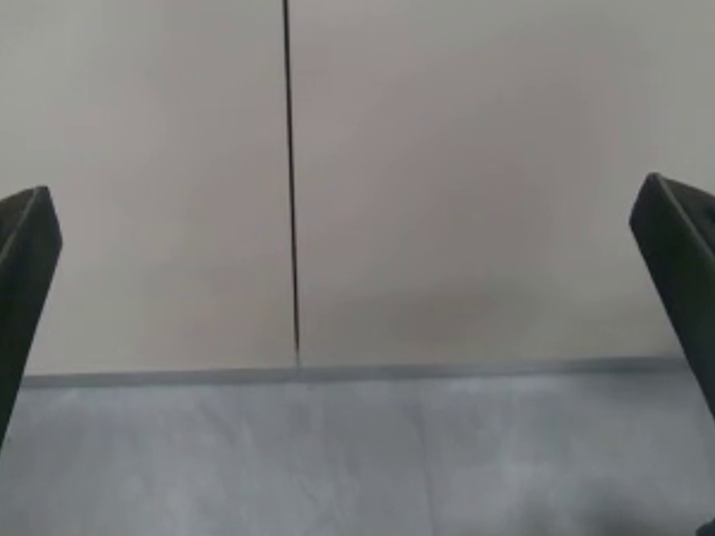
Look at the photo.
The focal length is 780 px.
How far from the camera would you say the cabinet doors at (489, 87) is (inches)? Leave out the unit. 18.1
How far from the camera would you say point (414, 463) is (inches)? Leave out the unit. 29.0
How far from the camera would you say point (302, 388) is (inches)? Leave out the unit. 30.5
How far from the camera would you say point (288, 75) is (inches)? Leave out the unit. 17.3
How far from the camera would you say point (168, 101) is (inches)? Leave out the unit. 17.4
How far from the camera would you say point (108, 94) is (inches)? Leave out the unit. 17.0
